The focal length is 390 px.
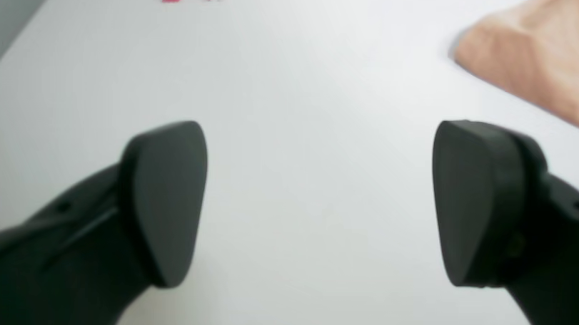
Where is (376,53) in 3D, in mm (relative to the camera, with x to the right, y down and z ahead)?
(69, -86, 301)

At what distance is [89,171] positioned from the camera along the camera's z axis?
312 millimetres

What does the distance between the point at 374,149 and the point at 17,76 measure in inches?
14.29

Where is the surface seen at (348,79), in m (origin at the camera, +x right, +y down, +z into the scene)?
(0.045, -0.063, 0.294)

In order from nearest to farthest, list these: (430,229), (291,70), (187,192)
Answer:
(187,192) → (430,229) → (291,70)

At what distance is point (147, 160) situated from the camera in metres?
0.083

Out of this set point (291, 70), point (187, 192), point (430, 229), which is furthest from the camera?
point (291, 70)

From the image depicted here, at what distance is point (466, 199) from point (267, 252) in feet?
0.552

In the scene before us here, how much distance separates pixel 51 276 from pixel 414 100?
0.802 feet

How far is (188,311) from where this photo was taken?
0.753 feet

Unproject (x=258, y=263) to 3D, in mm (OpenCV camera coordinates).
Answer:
(-18, 60, 233)

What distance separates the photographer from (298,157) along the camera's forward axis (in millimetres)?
267

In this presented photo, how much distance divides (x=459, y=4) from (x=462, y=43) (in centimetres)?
5.9

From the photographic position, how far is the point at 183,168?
0.098 m

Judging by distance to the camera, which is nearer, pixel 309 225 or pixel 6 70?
pixel 309 225

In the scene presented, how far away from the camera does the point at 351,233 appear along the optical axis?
0.227 metres

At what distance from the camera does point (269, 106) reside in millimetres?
300

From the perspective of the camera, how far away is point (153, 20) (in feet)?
1.327

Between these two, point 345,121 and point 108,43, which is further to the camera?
point 108,43

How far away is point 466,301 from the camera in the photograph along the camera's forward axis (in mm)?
190

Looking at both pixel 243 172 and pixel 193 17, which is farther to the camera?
pixel 193 17

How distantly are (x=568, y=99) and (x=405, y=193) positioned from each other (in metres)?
0.118
